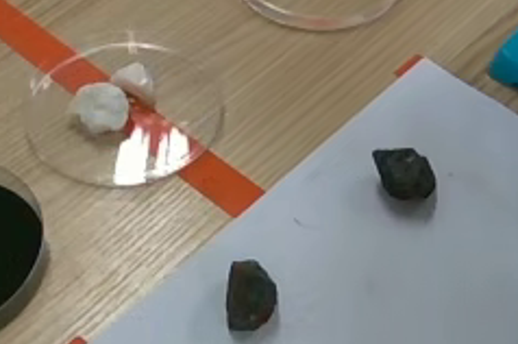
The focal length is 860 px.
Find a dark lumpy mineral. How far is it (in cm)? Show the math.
Location: (251, 292)
Edge pixels: (251, 260), (251, 329)
Size in the image = 329 − 260 = 69 px
True size ≈ 2.6 cm
Depth = focal length × true size ÷ size in the image = 860 × 2.6 ÷ 69 = 32.4 cm
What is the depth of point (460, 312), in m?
0.334
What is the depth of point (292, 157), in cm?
38.1
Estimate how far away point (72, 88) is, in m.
0.407
